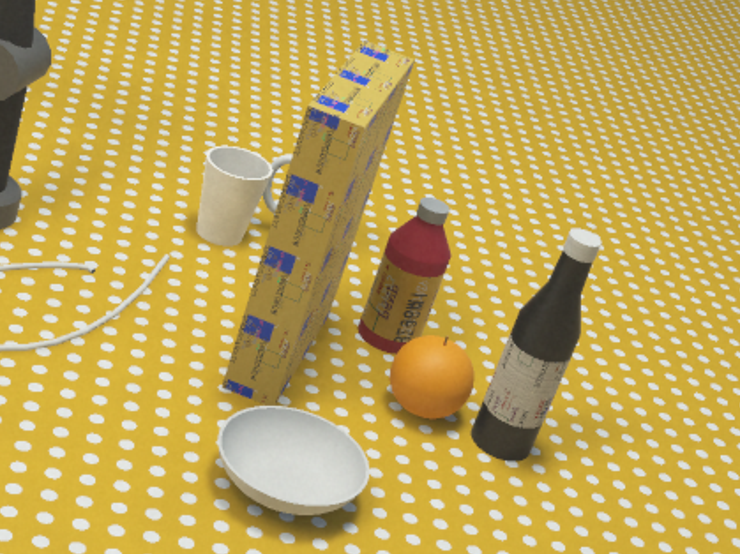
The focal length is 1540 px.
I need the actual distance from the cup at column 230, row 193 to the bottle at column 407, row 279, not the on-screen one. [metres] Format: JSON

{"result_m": 0.22}

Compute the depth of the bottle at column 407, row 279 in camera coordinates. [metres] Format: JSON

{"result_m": 1.50}

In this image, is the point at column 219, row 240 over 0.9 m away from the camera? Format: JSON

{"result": true}

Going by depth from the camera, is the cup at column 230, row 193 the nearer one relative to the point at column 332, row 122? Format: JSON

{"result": false}

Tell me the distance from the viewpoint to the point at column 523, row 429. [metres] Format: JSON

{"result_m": 1.42}

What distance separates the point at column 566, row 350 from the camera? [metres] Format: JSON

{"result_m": 1.39}

